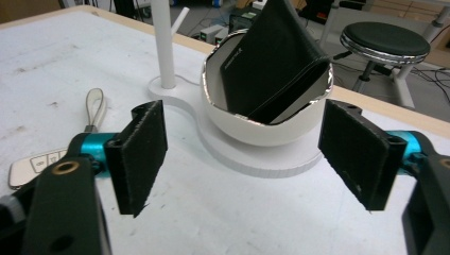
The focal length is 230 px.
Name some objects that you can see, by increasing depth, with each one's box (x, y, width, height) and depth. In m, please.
1. white bowl: [201, 31, 132, 116], 0.196 m
2. black leather wallet: [221, 0, 109, 124], 0.205 m
3. white key fob: [8, 149, 59, 40], 0.210 m
4. white stand: [150, 0, 172, 178], 0.244 m
5. black round stool: [341, 22, 89, 70], 0.859 m

